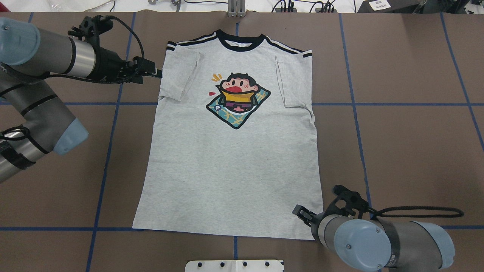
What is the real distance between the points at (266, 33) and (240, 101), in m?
0.312
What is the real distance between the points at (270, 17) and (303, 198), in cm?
69.5
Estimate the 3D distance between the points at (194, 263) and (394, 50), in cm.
99.8
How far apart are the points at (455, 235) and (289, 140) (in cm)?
54.5
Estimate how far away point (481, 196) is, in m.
0.799
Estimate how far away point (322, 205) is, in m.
0.782
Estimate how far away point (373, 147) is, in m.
0.853
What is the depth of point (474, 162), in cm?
83.8
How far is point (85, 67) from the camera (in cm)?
53.8
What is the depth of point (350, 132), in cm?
86.4
